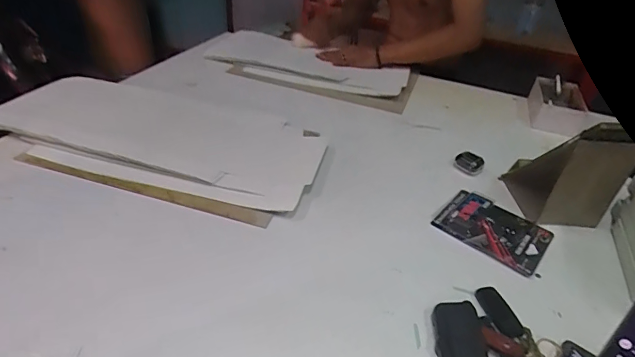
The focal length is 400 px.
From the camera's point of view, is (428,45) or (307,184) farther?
(428,45)

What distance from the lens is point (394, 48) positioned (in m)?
1.047

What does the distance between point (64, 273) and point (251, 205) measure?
0.859ft

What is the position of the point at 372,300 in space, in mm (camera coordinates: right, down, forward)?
(69, 152, 501)

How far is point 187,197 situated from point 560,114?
78.8 cm

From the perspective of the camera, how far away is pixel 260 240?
56.9cm

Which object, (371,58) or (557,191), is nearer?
(557,191)

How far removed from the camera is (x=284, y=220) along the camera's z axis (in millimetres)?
606

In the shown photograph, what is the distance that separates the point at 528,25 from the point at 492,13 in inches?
8.89

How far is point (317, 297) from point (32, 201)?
18.53 inches

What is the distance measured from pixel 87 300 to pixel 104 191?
0.210m

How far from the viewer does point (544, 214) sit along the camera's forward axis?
620 millimetres

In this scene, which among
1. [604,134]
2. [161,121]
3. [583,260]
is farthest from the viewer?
[161,121]

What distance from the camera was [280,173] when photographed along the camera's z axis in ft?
2.379

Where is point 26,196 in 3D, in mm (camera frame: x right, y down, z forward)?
(-452, 28, 626)

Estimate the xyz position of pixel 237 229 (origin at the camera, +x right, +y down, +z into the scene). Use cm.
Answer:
(-11.7, 7.4, 58.9)

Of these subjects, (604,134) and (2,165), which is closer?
(604,134)

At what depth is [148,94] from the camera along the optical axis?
0.862 metres

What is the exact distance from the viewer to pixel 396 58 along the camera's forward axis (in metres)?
1.072

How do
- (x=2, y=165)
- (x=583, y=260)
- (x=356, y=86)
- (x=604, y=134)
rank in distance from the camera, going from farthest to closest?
(x=356, y=86) > (x=2, y=165) > (x=583, y=260) > (x=604, y=134)

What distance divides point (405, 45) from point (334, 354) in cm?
81.2

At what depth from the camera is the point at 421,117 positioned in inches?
34.42

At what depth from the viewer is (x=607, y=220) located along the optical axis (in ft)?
2.134
